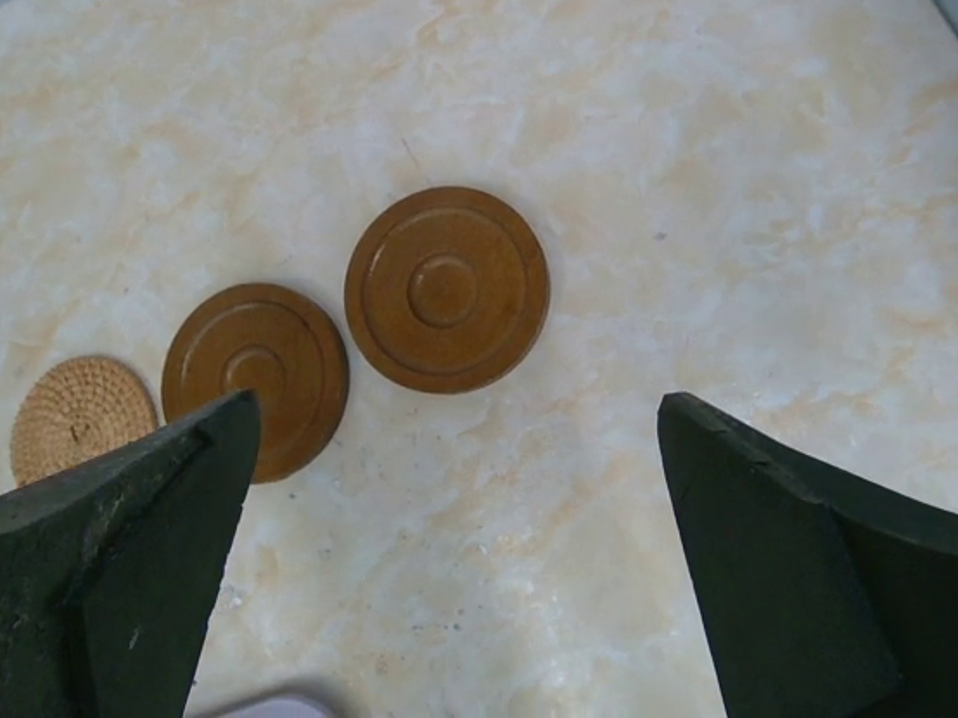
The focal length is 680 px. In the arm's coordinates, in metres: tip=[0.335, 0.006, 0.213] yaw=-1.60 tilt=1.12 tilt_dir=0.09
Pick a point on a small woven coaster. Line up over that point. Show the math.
Small woven coaster: pixel (89, 405)
Spot straight below the gripper: (559, 440)
Offset right in the picture ≈ -0.273 m
Offset up in the picture ≈ 0.021 m
Picture right, in the arm's axes = (cos(yaw), sin(yaw)) = (cos(-1.60), sin(-1.60)) = (-0.029, -1.000)
Picture up, in the arm's axes = (-sin(yaw), cos(yaw)) = (1.000, -0.029)
Move = offset right · picture right + offset up · picture up = -0.273 · (-0.029, -1.000) + 0.021 · (1.000, -0.029) = (0.029, 0.272) m
New position = tip + move = (0.335, 0.006) + (0.029, 0.272) = (0.364, 0.278) m
Distance to move = √(0.029² + 0.272²) = 0.274 m
Lined up to begin with (within 0.02 m)? 0.274 ≥ 0.02, so no
